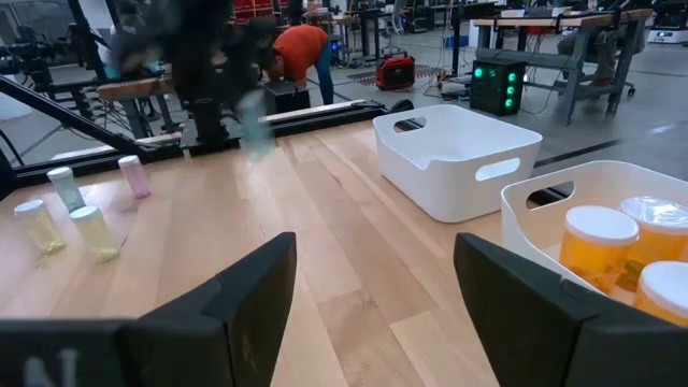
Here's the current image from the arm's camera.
side offset the white bin at pixel x=449, y=161 (inches) = right: 4
lateral move to align with the round white cap at pixel x=664, y=274 (inches) = right: 7
measured depth of the round white cap at pixel x=664, y=274 (inches) = 8
